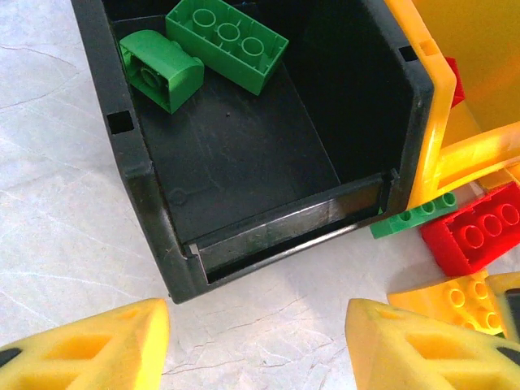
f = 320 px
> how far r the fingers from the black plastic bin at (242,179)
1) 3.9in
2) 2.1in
1
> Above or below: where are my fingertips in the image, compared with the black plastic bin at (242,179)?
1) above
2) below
2
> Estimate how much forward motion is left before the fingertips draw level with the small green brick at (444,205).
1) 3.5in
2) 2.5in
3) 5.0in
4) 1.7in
1
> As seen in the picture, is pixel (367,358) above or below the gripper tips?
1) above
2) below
2
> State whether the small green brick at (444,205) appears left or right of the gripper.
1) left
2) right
2
